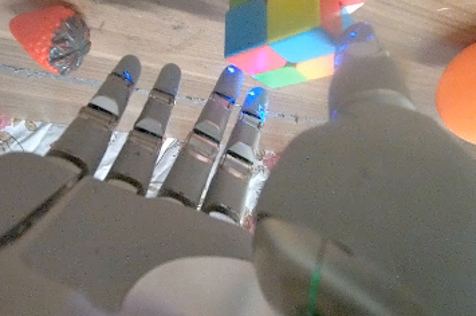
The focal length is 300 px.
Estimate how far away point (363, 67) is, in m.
0.09
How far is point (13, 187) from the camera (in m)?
0.07
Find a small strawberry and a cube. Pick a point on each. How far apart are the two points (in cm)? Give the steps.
Small strawberry: at (50, 33), depth ≈ 18.3 cm
Cube: at (296, 4), depth ≈ 12.5 cm
Offset in the image plane ≈ 13.1 cm
Depth offset = 18.3 - 12.5 = 5.8 cm
Straight-line distance = √(offset in the image plane² + depth offset²) = √(13.1² + 5.8²) = 14.3 cm
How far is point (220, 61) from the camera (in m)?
0.27
